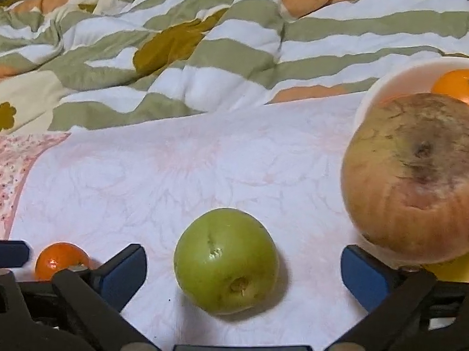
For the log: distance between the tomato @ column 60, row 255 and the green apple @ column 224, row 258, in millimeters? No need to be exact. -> 101
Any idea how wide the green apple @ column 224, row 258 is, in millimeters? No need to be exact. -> 50
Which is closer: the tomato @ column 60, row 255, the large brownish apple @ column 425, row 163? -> large brownish apple
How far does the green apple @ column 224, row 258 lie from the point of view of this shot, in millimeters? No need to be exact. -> 157
